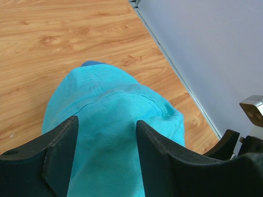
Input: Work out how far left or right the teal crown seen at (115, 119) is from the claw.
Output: right: 7 millimetres
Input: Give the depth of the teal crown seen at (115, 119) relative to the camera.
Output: 156 millimetres
